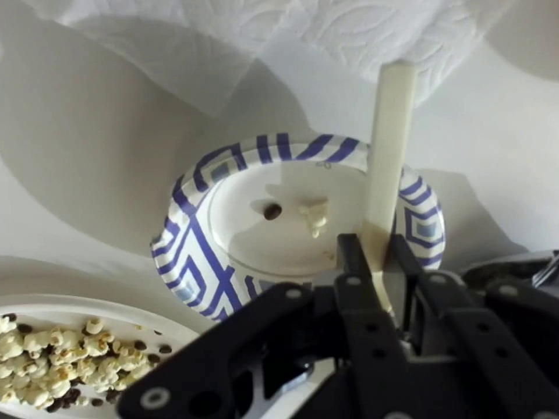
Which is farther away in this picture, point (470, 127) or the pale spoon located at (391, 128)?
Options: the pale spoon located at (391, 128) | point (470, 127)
point (470, 127)
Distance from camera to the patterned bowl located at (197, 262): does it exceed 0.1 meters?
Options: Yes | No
Yes
